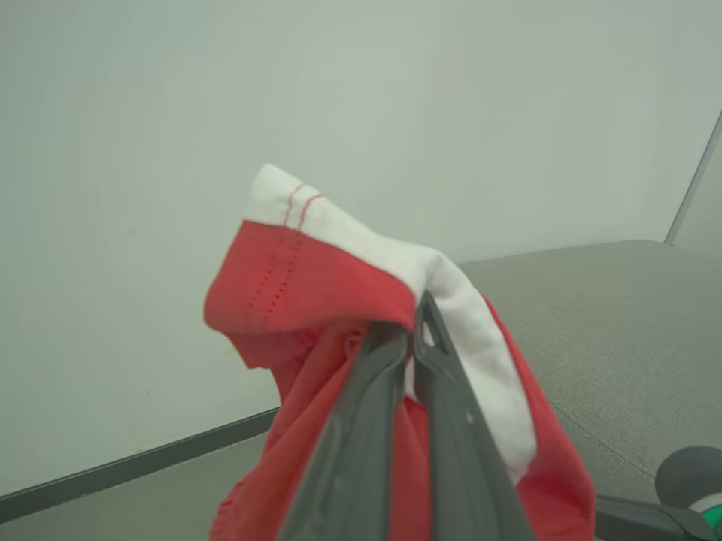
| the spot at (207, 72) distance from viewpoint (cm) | 45.4 |
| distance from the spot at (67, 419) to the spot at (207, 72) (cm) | 51.2 |
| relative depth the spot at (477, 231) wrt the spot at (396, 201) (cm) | 14.1 |
